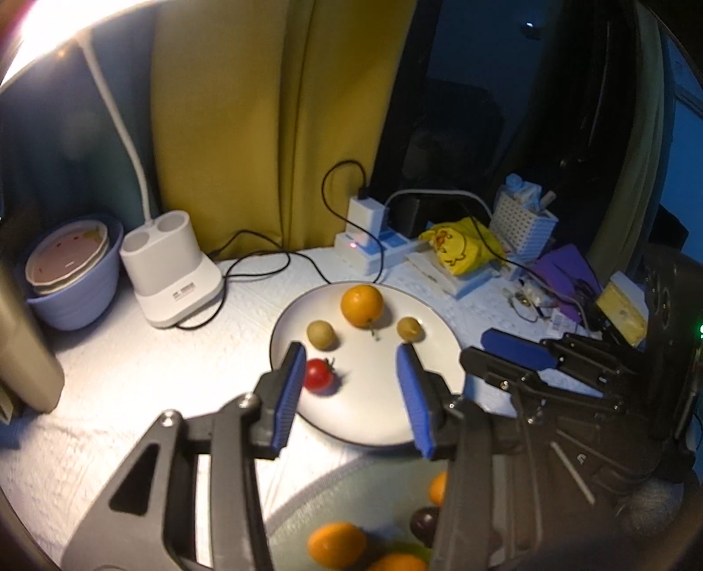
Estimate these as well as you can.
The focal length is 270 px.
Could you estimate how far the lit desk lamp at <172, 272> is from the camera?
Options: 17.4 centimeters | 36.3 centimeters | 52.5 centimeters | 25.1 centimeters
25.1 centimeters
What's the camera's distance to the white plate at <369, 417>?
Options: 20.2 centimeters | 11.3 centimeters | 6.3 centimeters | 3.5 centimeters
20.2 centimeters
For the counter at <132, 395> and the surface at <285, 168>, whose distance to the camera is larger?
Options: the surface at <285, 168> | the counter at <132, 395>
the surface at <285, 168>
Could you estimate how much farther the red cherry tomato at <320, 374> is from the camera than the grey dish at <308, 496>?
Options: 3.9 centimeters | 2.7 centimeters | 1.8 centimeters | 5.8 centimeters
5.8 centimeters
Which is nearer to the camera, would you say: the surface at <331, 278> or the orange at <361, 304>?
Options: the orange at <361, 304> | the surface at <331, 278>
the orange at <361, 304>
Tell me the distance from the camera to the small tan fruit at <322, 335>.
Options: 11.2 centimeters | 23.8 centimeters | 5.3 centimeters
23.8 centimeters
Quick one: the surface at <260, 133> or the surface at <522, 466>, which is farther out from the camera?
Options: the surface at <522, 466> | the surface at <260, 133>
the surface at <260, 133>
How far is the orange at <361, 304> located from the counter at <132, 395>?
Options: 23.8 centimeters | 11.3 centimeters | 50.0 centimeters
23.8 centimeters
